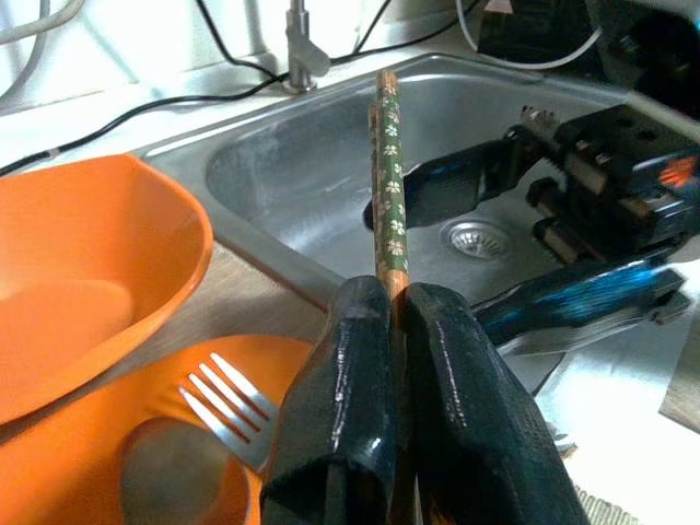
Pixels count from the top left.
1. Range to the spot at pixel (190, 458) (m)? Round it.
Estimated at 0.17 m.
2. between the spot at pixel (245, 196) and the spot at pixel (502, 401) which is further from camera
The spot at pixel (245, 196), it's more distant.
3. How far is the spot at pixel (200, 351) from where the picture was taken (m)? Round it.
Roughly 0.21 m from the viewpoint.
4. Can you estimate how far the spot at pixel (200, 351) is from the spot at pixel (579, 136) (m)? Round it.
It comes to 0.18 m.
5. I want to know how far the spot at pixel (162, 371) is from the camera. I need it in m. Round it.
0.20 m, roughly.
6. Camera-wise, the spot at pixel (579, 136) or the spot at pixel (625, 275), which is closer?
the spot at pixel (625, 275)
